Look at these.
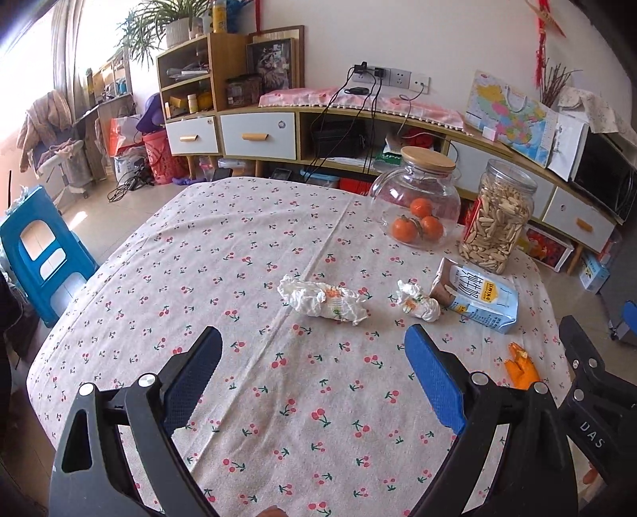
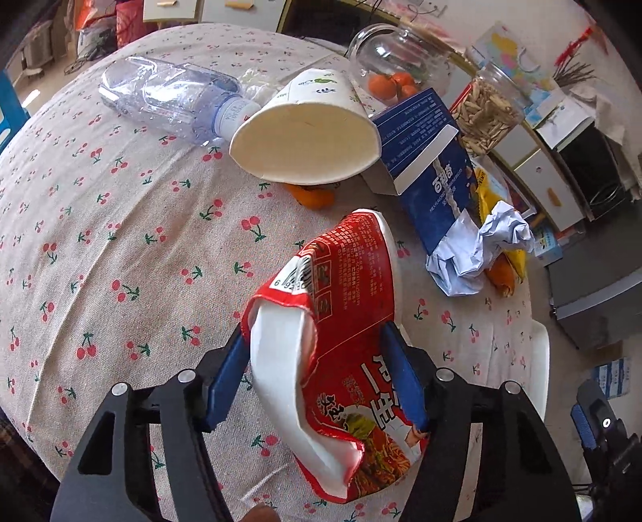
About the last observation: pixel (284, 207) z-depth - 16.0cm
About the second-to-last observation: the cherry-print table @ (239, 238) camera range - 34.8cm
